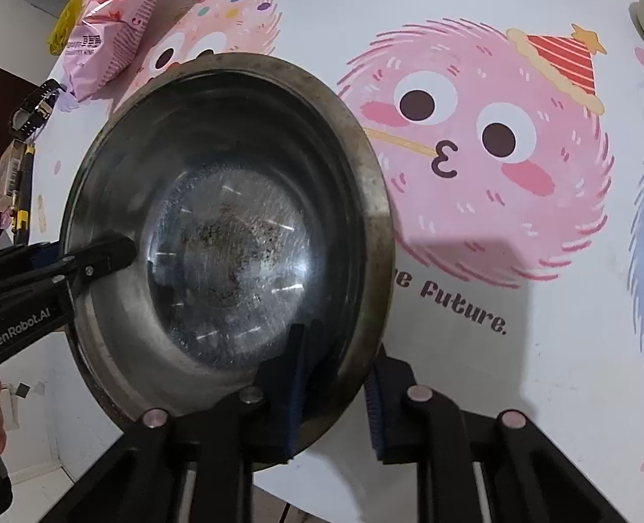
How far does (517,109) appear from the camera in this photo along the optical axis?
128 millimetres

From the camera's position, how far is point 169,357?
159mm

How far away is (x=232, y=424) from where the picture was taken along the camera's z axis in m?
0.066

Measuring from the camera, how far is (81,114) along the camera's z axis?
0.233m

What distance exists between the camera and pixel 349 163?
0.313ft

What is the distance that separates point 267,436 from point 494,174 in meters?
0.142

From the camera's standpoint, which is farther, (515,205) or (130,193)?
(130,193)

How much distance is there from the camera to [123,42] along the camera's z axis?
17.9 cm

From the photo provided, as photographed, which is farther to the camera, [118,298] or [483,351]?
[118,298]

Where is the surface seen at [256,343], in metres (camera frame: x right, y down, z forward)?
(-0.033, 0.041, 0.152)

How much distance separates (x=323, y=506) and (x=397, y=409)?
0.129 m

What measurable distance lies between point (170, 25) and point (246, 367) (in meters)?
0.294

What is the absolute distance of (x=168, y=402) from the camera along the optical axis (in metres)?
0.142

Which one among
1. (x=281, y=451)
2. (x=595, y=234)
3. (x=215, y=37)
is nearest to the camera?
(x=281, y=451)

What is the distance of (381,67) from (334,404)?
16.6cm

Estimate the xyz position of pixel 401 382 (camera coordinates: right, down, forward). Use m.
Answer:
(0.023, 0.035, 0.085)

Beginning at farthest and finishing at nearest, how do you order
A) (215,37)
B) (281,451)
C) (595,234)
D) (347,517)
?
(215,37), (347,517), (595,234), (281,451)

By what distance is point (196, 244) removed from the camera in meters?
0.163

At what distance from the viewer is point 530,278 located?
12.4 cm

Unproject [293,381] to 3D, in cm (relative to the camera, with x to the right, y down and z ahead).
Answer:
(-0.8, 3.5, 8.6)

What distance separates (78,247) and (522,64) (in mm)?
280

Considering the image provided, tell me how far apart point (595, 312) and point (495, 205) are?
3.08 inches
